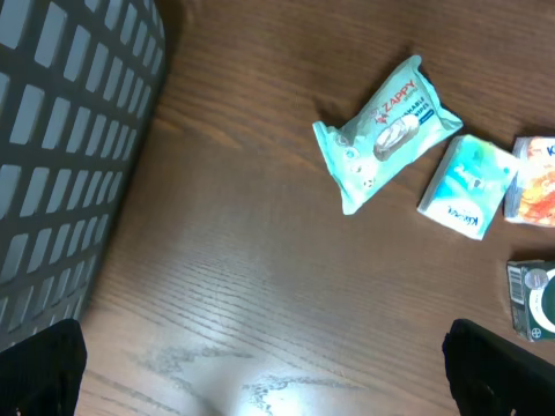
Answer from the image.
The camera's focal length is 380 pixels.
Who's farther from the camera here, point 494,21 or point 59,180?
Point 494,21
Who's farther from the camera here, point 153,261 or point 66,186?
Point 153,261
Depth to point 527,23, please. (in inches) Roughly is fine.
Approximately 13 inches
